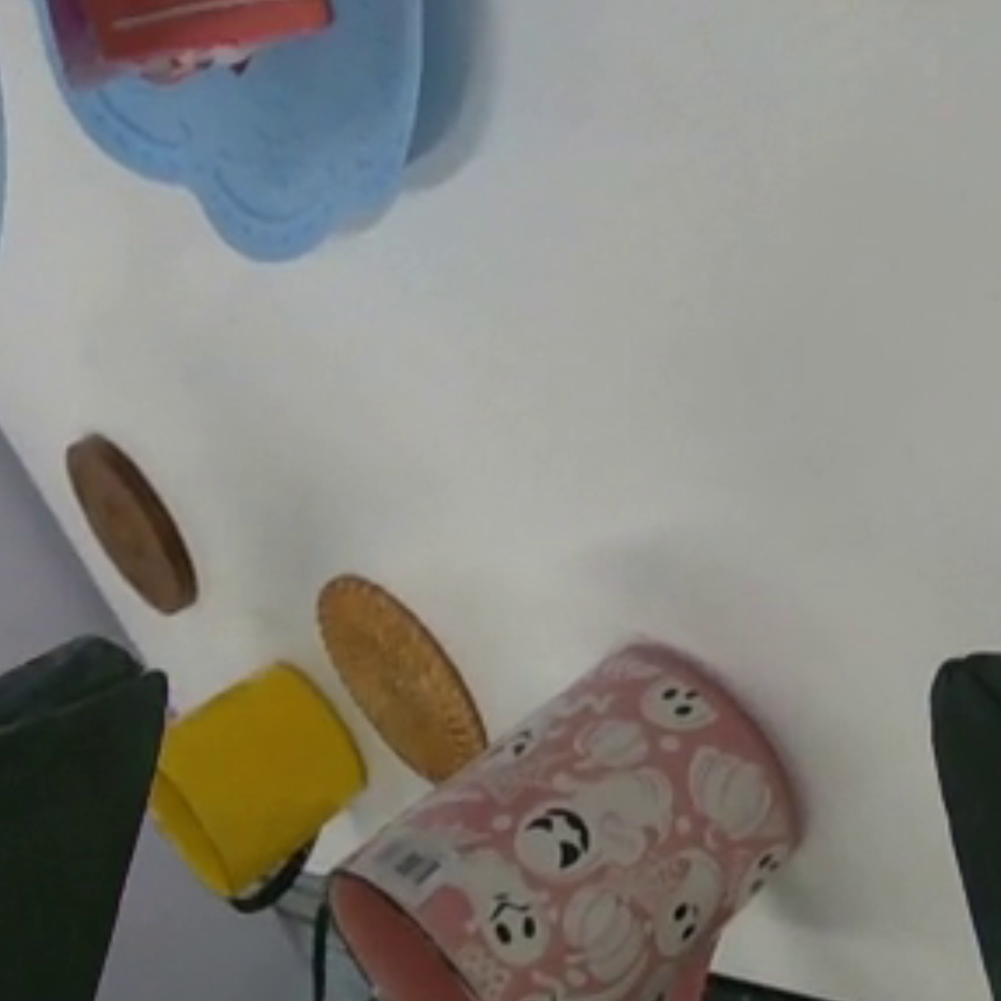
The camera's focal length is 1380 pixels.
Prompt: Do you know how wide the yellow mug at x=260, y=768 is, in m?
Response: 0.099 metres.

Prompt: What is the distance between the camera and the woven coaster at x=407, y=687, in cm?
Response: 57.8 centimetres.

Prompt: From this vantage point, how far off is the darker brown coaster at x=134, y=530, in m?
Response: 0.738 metres.

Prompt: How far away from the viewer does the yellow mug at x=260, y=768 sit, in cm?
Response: 64.8 centimetres.

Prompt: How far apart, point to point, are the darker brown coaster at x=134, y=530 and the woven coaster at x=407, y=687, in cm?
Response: 23.8 centimetres.

